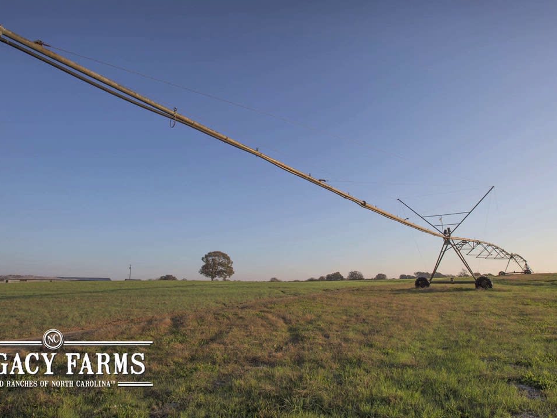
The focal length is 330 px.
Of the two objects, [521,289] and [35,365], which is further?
[521,289]

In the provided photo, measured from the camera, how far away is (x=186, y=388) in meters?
8.60

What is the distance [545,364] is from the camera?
888cm

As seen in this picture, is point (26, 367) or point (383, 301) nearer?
point (26, 367)

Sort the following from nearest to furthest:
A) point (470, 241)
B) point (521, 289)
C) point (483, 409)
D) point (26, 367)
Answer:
point (483, 409)
point (26, 367)
point (521, 289)
point (470, 241)

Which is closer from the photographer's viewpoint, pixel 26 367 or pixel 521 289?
pixel 26 367

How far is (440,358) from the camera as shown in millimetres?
10111

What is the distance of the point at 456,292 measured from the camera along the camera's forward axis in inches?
1250

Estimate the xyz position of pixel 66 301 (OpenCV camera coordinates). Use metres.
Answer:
(-21.14, 9.27, 33.68)

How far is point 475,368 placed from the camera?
28.9ft

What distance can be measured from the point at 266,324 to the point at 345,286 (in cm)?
4423

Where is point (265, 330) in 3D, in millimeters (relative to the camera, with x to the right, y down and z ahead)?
(-616, 6098, 16383)

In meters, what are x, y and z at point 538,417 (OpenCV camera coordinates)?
(4.98, 4.00, 5.99)

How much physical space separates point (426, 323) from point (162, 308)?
2154 cm

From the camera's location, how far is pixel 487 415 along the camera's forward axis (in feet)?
19.9

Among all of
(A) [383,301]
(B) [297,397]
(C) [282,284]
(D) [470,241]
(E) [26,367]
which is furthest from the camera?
(C) [282,284]

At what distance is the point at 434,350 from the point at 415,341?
1697 mm

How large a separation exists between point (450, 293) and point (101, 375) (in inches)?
1214

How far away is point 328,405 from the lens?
6.98 metres

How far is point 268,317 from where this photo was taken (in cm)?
1956

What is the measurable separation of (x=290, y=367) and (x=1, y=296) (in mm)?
43785

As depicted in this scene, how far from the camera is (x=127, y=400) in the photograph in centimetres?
787

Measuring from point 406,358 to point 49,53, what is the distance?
44.3 ft
